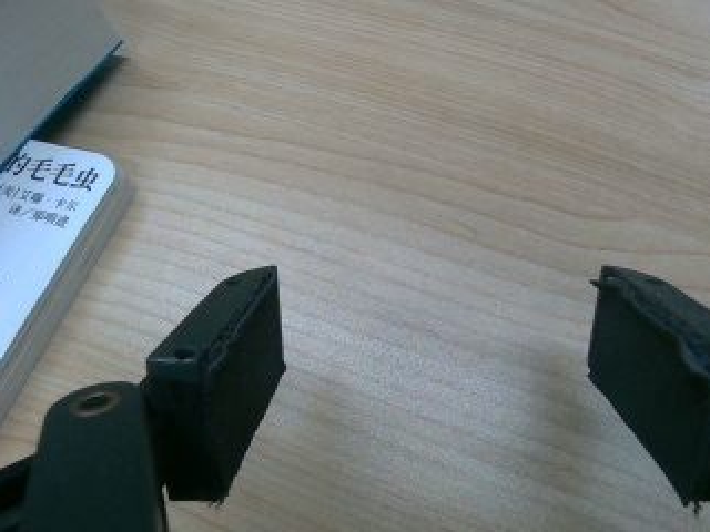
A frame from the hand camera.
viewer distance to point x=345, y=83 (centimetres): 16.8
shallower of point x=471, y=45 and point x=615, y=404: point x=615, y=404
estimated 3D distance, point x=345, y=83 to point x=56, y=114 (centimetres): 10.4
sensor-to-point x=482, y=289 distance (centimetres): 12.8
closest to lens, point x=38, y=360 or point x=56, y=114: point x=38, y=360
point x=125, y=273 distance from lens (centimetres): 14.7
